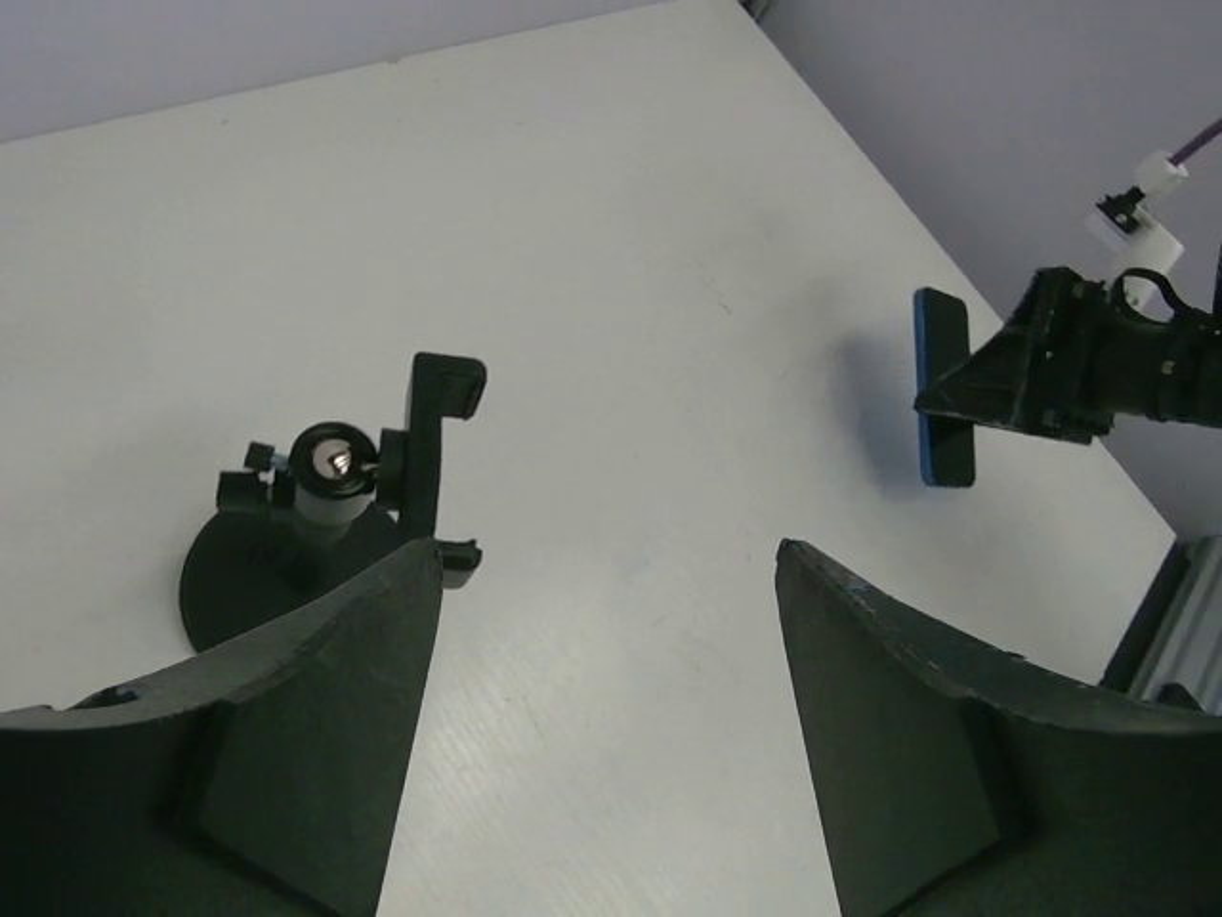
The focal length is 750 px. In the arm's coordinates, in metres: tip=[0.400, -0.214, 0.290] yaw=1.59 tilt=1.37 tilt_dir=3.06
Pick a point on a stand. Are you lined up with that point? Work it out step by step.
Stand: at (327, 501)
Where the gripper would land if it went straight down: (389, 727)
Gap right in the image ≈ -0.051 m
Gap up in the image ≈ 0.043 m
Image right, in the arm's axes = (cos(yaw), sin(yaw)) = (cos(1.59), sin(1.59)) = (-0.019, 1.000)
Image up, in the arm's axes = (-sin(yaw), cos(yaw)) = (-1.000, -0.019)
Move = gap right * image right + gap up * image up = -0.051 * (-0.019, 1.000) + 0.043 * (-1.000, -0.019) = (-0.042, -0.052) m
Target = tip + move = (0.400, -0.214) + (-0.042, -0.052) = (0.358, -0.266) m
Length of the move = sqrt((-0.042)^2 + (-0.052)^2) = 0.067 m
Lined up (within 0.02 m)? 0.067 >= 0.02, so no
